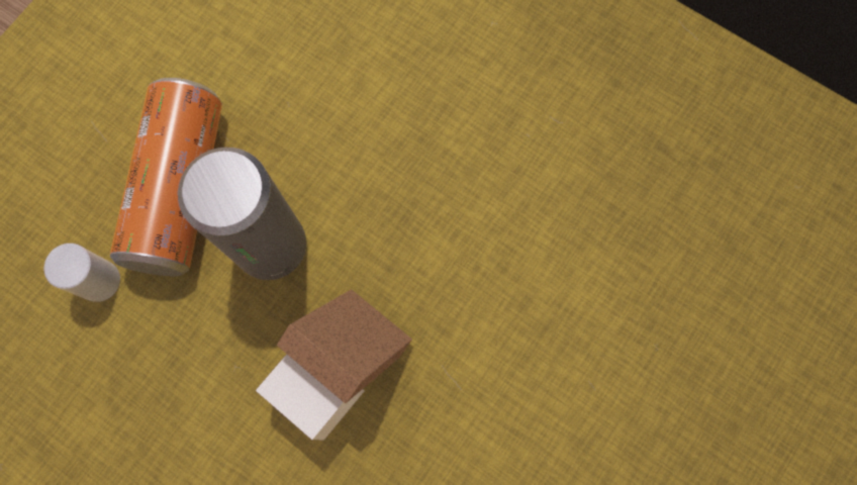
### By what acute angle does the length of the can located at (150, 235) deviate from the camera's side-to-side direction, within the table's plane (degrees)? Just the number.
83

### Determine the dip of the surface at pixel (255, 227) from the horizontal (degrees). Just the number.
89

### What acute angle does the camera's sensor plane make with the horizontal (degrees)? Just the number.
14

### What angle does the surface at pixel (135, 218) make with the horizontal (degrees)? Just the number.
12

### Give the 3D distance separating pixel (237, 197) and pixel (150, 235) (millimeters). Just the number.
114

